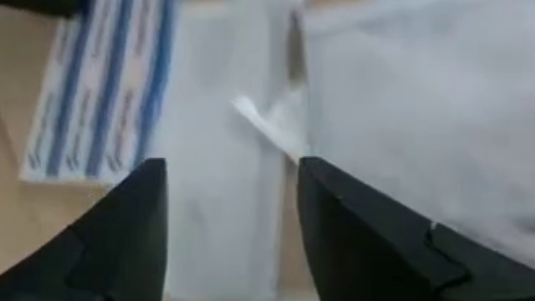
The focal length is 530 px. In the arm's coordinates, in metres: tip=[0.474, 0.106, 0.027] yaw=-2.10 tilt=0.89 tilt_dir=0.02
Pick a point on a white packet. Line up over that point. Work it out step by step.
White packet: at (221, 158)
Where the gripper would land: (301, 210)
Gap right in the picture ≈ -0.022 m
Gap up in the picture ≈ 0.016 m
Picture right, in the arm's axes = (cos(yaw), sin(yaw)) = (cos(-2.10), sin(-2.10)) = (-0.505, -0.863)
Picture up, in the arm's axes = (-sin(yaw), cos(yaw)) = (0.863, -0.505)
Move = gap right · picture right + gap up · picture up = -0.022 · (-0.505, -0.863) + 0.016 · (0.863, -0.505) = (0.025, 0.011) m
Goal = tip + move = (0.474, 0.106) + (0.025, 0.011) = (0.499, 0.117) m
Length of the move = √(0.025² + 0.011²) = 0.027 m
Already lined up (within 0.02 m)? 0.027 ≥ 0.02, so no
